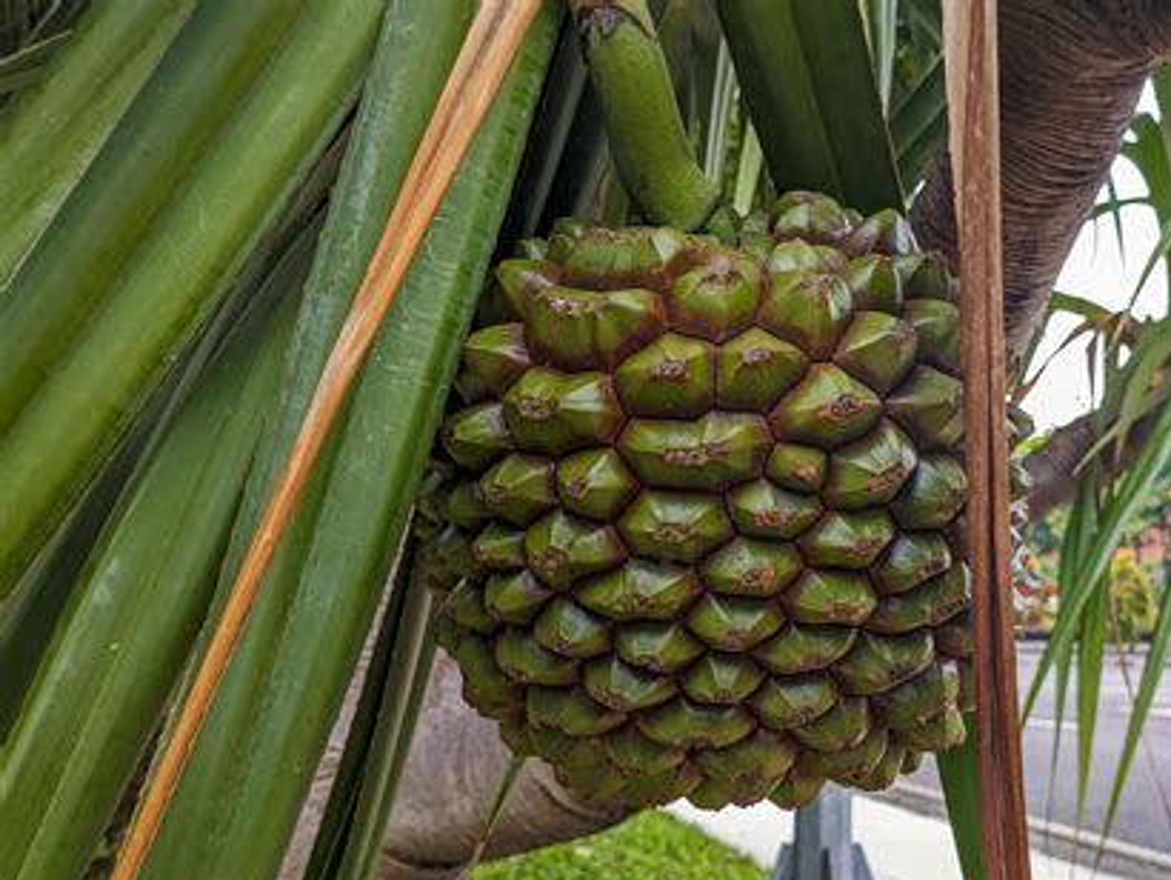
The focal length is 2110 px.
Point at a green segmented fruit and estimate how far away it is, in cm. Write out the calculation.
Position in the image: (706, 510)
Opposite edges: (681, 792), (758, 218)
Apparent size = sqrt((758 - 681)**2 + (792 - 218)**2) = 579 px
Real size ~ 18.5 cm
Distance from the camera = focal length * real size / apparent size = 2110 * 18.5 / 579 = 67.4 cm
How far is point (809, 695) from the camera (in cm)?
68.0
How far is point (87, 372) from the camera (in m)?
0.612
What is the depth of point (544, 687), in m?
0.697
